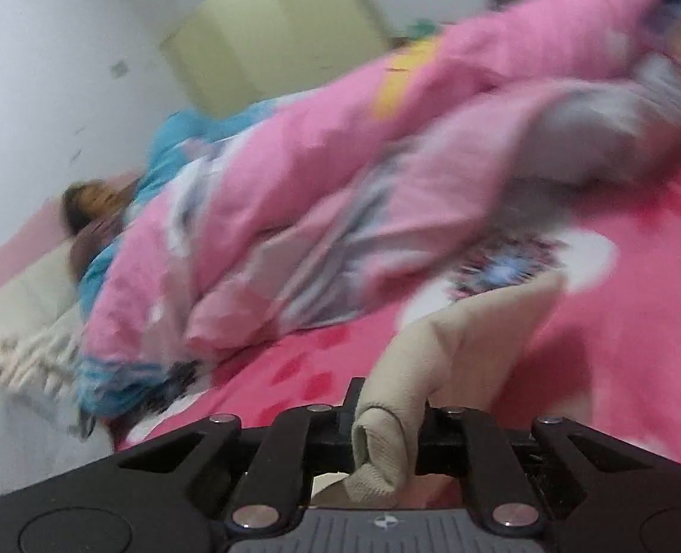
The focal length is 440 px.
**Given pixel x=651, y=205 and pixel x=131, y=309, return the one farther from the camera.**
Pixel x=131, y=309

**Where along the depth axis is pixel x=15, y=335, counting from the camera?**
93.6cm

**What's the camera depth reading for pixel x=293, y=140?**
55.9cm

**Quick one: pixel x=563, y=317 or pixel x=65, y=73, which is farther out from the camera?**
Pixel x=65, y=73

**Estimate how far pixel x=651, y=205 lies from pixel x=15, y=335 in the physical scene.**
133.1cm

